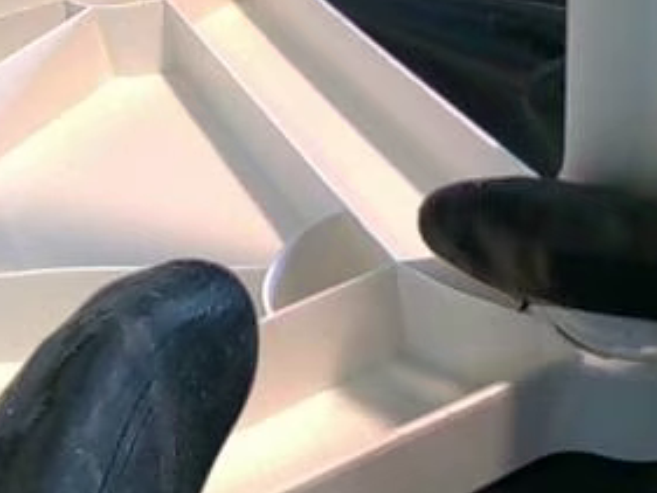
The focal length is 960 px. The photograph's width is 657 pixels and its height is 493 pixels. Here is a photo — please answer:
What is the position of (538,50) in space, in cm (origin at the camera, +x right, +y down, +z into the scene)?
(7.9, -7.4, 35.4)

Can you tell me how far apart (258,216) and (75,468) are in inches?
8.76

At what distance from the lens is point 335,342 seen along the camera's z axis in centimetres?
22.5

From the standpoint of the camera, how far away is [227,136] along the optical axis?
32.0 cm

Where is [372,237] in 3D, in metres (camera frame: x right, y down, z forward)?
(0.011, -0.002, 0.238)

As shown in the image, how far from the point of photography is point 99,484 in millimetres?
67

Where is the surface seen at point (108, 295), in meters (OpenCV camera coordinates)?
(-0.019, 0.004, 0.084)

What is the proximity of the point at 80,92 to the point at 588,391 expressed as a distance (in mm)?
229

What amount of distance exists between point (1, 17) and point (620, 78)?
258 millimetres

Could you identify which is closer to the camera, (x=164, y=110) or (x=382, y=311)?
(x=382, y=311)

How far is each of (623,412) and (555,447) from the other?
19 mm

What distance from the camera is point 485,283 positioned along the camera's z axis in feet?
0.713

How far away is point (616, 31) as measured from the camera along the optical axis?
7.02 inches

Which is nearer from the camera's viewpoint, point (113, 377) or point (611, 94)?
point (113, 377)

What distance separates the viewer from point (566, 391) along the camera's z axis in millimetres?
209

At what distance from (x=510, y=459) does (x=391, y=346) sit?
0.131ft

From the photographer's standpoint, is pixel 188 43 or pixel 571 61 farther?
pixel 188 43

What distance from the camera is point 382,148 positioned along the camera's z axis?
309mm

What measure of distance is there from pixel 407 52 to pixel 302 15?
0.043m

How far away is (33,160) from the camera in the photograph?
13.07 inches

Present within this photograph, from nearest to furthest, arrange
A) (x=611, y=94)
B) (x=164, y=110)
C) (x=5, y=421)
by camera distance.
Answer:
(x=5, y=421) < (x=611, y=94) < (x=164, y=110)

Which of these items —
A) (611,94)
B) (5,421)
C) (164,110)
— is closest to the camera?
(5,421)

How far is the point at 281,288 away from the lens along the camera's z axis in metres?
0.240
